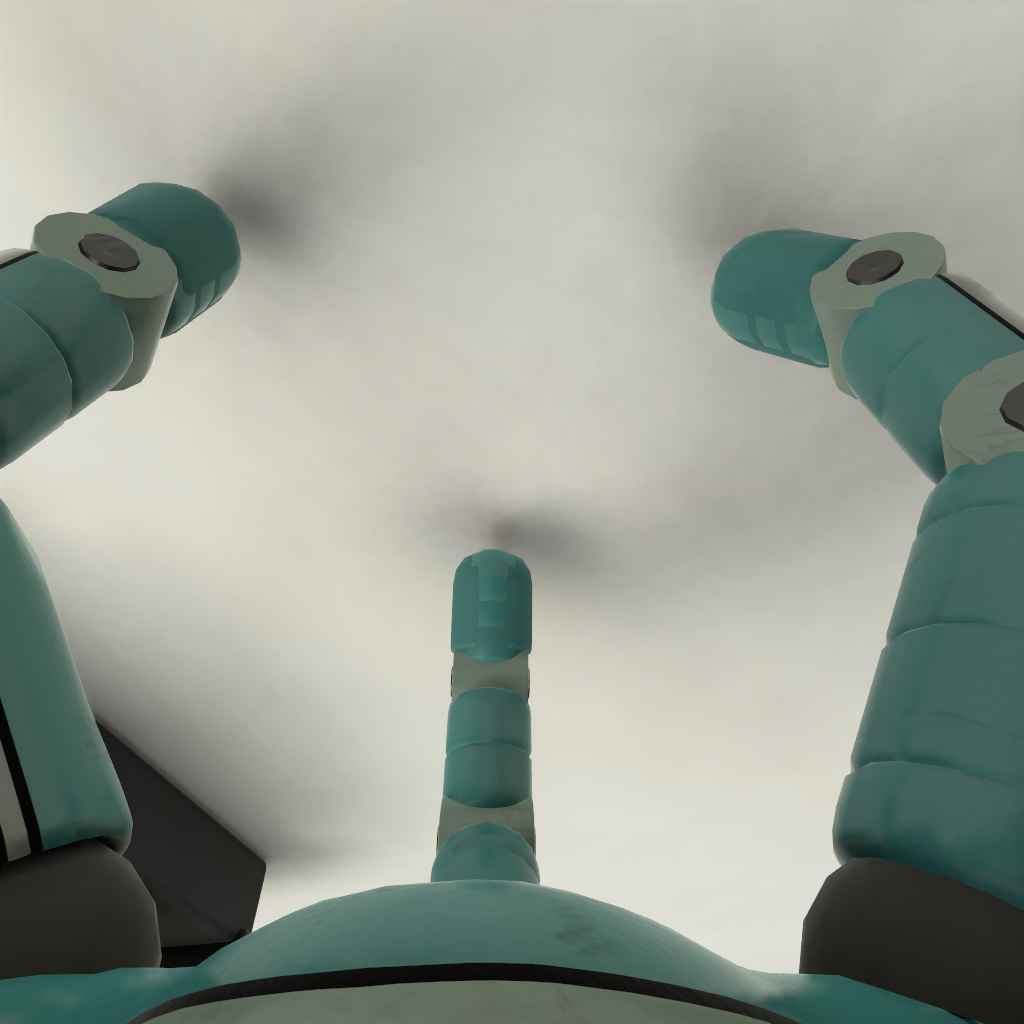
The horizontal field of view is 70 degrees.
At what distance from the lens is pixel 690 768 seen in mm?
261

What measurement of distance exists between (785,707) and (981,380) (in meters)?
0.181

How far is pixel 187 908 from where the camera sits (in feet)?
0.862

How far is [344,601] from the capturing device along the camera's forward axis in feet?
0.641

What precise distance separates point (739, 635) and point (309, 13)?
0.574 ft

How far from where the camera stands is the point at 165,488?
0.548ft

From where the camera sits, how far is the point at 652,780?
0.267 meters

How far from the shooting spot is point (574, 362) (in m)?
0.144

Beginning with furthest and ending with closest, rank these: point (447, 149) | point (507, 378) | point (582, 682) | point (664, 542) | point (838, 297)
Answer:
point (582, 682) → point (664, 542) → point (507, 378) → point (447, 149) → point (838, 297)

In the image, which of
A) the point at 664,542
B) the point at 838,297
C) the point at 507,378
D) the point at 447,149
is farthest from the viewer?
the point at 664,542

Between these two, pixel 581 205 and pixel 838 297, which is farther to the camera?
pixel 581 205

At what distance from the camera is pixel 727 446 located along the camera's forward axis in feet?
0.521

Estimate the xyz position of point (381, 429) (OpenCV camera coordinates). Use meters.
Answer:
(-0.028, -0.018, 0.155)

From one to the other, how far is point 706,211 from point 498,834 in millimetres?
114

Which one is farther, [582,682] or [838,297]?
[582,682]

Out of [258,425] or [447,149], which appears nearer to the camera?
[447,149]

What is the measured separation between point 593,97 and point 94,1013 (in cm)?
12.1

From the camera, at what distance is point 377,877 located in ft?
1.090

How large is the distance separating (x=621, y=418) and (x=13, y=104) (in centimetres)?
11.7

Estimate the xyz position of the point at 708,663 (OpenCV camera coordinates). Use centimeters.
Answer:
(5.8, 4.5, 21.6)

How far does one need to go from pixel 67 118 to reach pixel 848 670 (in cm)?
22.8

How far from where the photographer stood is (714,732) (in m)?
0.243

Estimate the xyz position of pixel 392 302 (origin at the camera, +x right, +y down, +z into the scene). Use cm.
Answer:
(-2.2, -3.9, 13.5)
